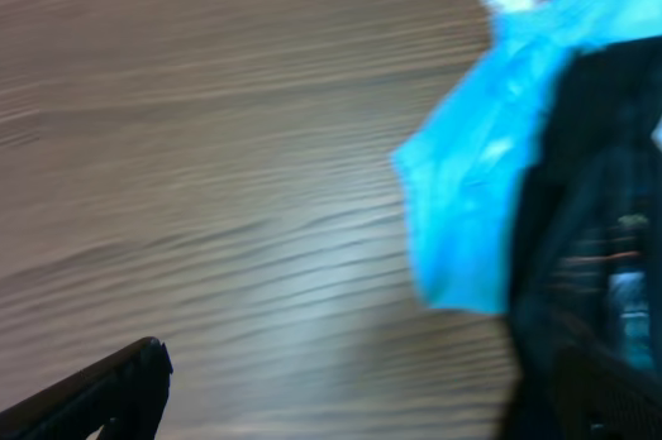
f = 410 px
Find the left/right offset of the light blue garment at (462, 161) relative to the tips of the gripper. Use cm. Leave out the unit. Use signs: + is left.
-6.4
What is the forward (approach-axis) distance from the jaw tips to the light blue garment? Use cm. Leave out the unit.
17.8
